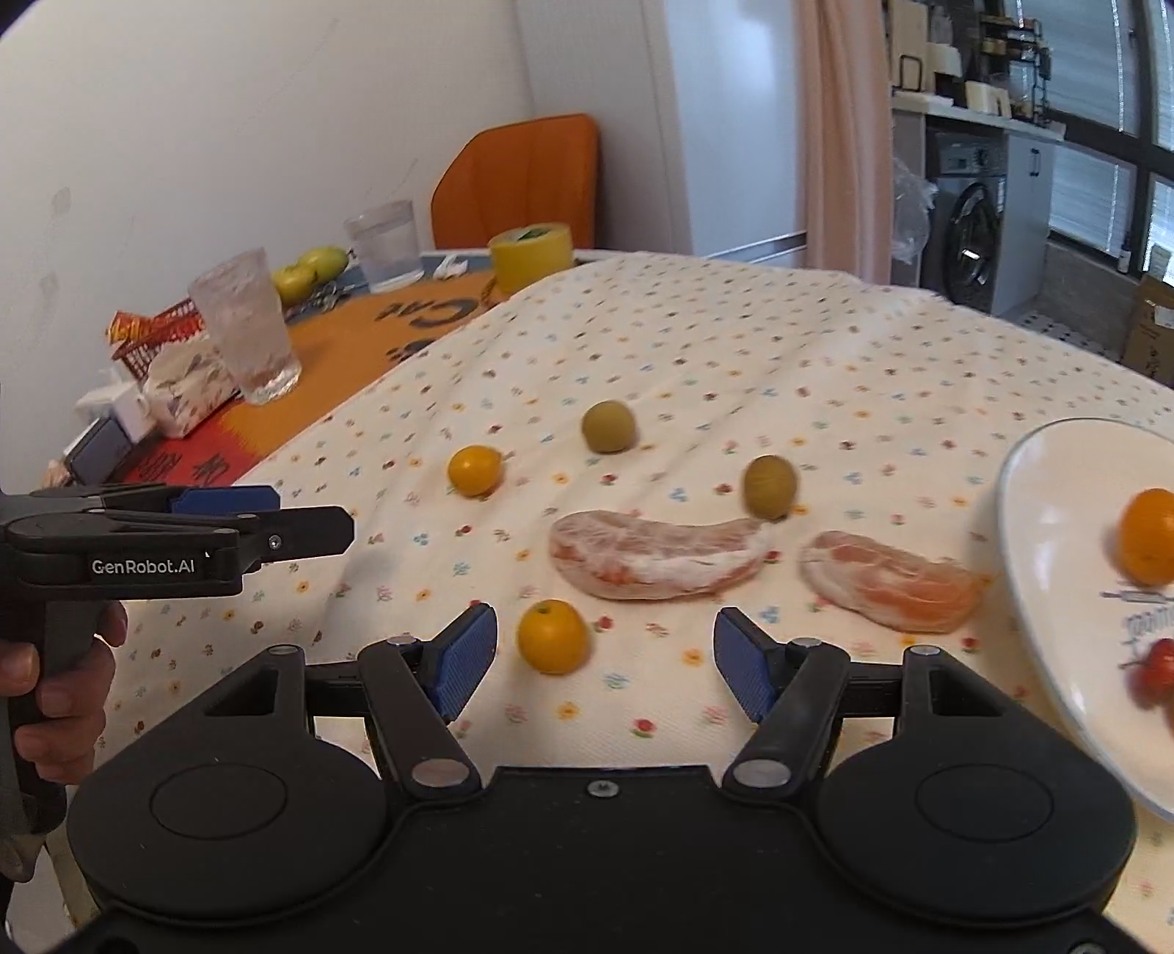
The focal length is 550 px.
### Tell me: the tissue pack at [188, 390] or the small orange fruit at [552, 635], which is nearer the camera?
the small orange fruit

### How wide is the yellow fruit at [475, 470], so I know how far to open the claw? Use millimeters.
about 29 mm

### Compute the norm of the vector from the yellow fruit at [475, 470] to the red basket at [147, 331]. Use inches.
about 22.8 in

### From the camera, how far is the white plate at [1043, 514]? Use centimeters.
about 17.5 cm

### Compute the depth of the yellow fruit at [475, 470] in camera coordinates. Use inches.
about 10.2 in

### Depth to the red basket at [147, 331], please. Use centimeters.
about 48.2 cm

